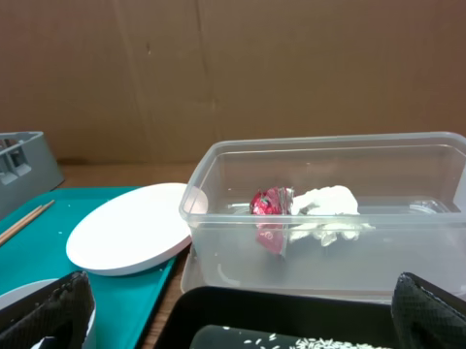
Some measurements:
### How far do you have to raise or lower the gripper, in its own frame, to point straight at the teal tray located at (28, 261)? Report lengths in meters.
down: 0.202m

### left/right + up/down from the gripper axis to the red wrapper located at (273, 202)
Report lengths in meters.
right: 0.040m, then down: 0.131m

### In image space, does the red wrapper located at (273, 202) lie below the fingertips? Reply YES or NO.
NO

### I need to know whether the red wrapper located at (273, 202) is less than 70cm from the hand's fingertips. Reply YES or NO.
YES

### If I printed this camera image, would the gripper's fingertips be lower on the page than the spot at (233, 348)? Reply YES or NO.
NO

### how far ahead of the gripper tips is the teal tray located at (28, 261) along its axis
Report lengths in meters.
0.248m

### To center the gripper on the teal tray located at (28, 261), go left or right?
left

